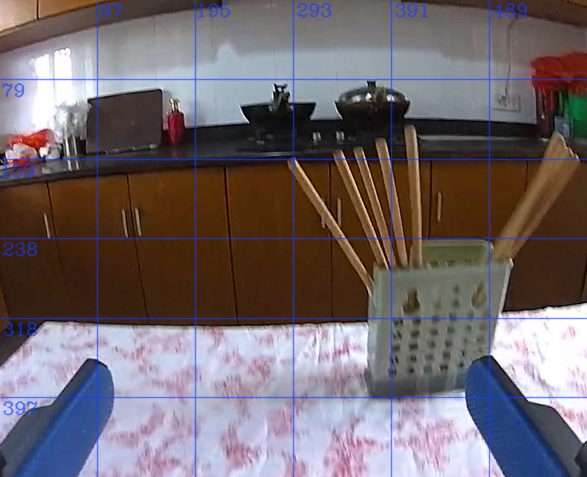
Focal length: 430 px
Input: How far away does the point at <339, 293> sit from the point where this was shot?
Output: approximately 5.4 feet
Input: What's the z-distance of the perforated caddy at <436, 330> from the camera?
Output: approximately 1.3 feet
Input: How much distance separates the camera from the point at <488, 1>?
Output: approximately 5.5 feet
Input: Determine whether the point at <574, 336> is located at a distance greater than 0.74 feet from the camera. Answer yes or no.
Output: yes
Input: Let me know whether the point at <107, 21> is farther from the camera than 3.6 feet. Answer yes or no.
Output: yes
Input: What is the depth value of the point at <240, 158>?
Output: approximately 4.9 feet
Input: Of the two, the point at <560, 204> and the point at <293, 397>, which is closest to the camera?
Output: the point at <293, 397>
